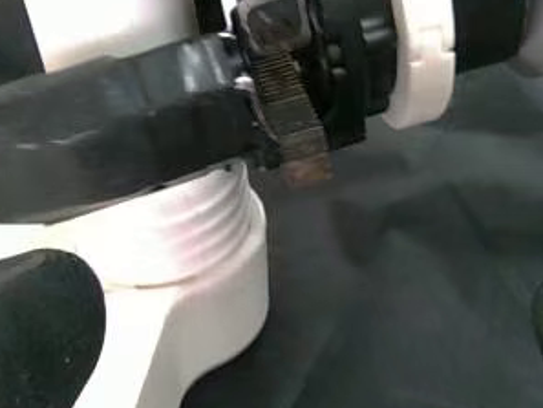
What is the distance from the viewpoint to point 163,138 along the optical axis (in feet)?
0.41

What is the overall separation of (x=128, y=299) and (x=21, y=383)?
0.11m

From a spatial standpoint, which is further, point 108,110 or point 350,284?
point 350,284

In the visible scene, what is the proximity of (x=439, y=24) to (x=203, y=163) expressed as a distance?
0.169ft

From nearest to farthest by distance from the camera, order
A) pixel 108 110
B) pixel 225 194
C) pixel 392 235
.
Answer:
pixel 108 110 < pixel 225 194 < pixel 392 235

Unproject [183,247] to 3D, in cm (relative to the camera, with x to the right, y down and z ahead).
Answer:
(-2.2, 1.1, 18.4)

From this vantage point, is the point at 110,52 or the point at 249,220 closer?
the point at 110,52

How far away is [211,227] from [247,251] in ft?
0.06

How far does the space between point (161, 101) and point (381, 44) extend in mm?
44

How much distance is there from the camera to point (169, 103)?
0.413ft

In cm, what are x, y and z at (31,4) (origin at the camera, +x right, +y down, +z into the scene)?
(-4.7, -3.9, 14.4)

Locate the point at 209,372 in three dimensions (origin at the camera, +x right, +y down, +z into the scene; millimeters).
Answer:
(-18, 49, 210)

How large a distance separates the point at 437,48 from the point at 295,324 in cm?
11.0

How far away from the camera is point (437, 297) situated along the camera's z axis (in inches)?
9.11

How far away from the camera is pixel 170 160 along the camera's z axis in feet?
0.42

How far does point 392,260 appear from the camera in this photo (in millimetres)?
246

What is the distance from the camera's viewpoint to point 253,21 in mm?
131

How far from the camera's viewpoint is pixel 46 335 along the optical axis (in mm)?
83

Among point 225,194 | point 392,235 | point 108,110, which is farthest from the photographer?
point 392,235

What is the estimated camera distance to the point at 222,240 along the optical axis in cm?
19.0

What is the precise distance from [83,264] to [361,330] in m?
0.14

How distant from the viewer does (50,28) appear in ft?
0.47

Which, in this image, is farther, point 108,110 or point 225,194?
point 225,194
